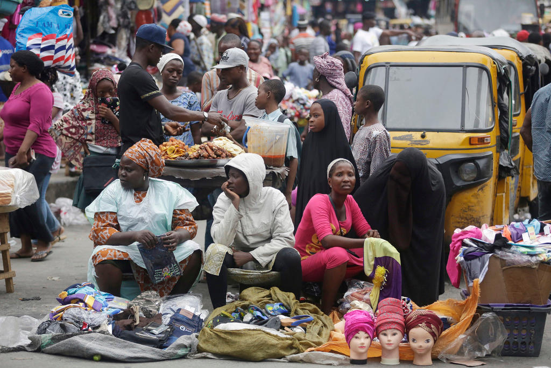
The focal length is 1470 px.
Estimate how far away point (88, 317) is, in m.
9.516
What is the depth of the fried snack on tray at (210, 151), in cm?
1180.5
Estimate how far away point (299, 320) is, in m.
9.805
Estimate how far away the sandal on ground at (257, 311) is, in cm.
983.2
